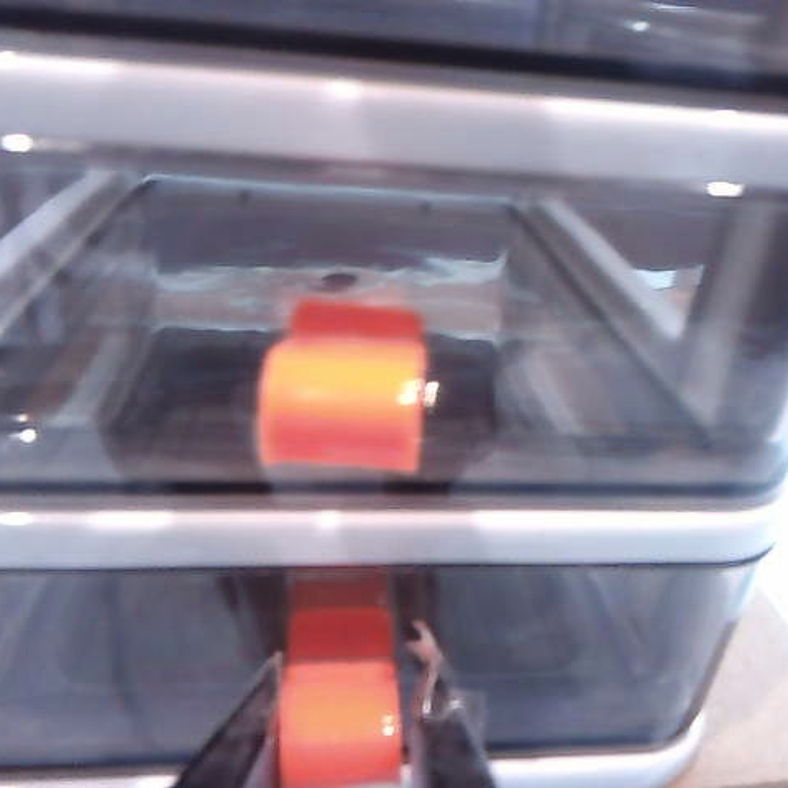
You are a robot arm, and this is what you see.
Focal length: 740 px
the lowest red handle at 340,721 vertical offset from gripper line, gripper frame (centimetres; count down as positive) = 0.3
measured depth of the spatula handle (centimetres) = Not in the image.
